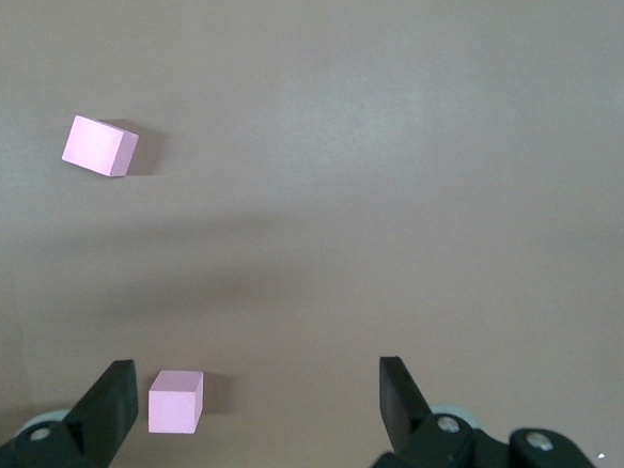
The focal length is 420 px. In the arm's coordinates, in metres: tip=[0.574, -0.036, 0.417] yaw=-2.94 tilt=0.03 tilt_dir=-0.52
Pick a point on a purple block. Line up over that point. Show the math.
Purple block: at (97, 146)
Where the gripper would land: (282, 226)
Offset right in the picture ≈ -0.227 m
Offset up in the picture ≈ 0.110 m
Picture right, in the arm's axes = (cos(yaw), sin(yaw)) = (cos(-2.94), sin(-2.94)) = (-0.980, -0.200)
Picture up, in the arm's axes = (-sin(yaw), cos(yaw)) = (0.200, -0.980)
Move = offset right × picture right + offset up × picture up = -0.227 × (-0.980, -0.200) + 0.110 × (0.200, -0.980) = (0.244, -0.062) m
Target = tip + move = (0.574, -0.036) + (0.244, -0.062) = (0.818, -0.098) m
Length of the move = √(0.244² + (-0.062)²) = 0.252 m
Already lined up (within 0.02 m)? 0.252 ≥ 0.02, so no
